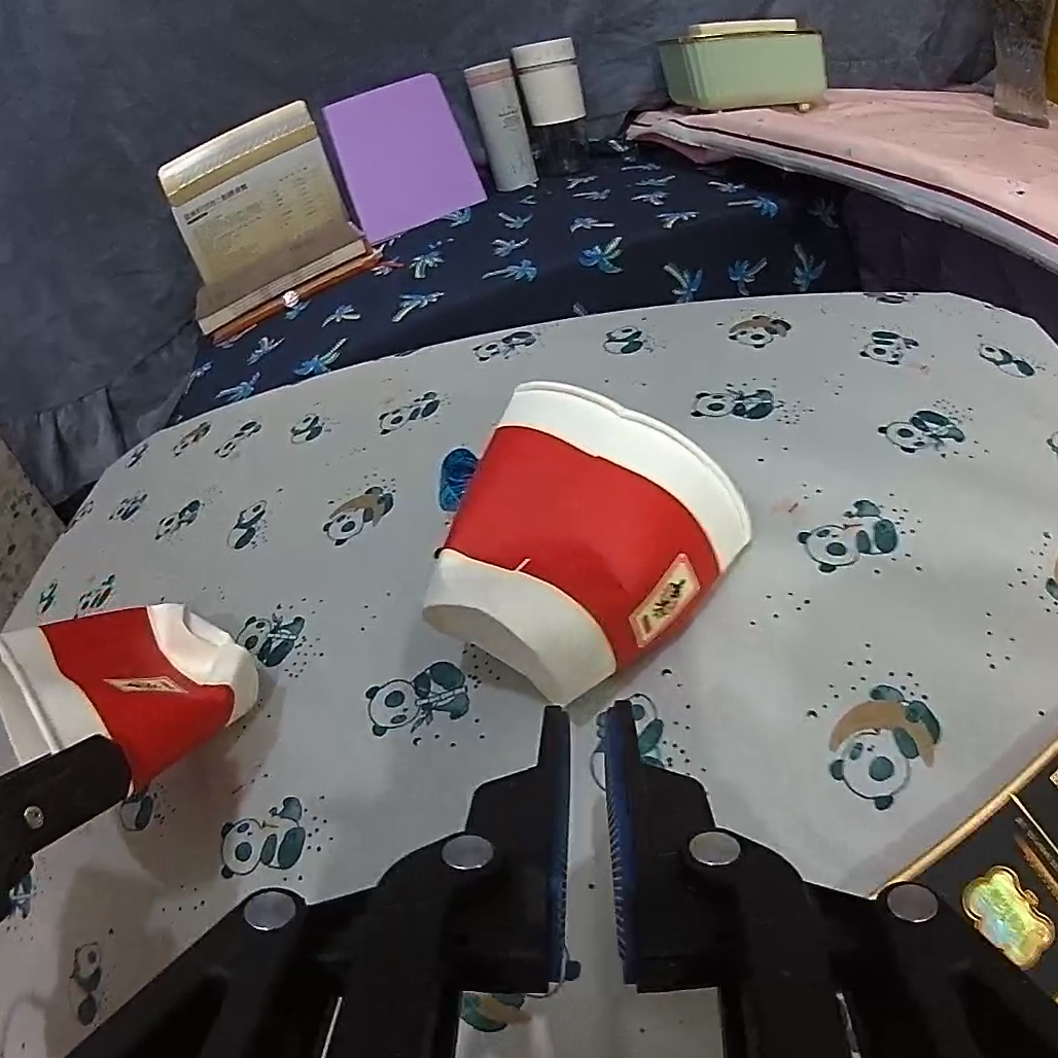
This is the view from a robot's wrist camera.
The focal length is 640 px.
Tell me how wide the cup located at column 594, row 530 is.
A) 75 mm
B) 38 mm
A
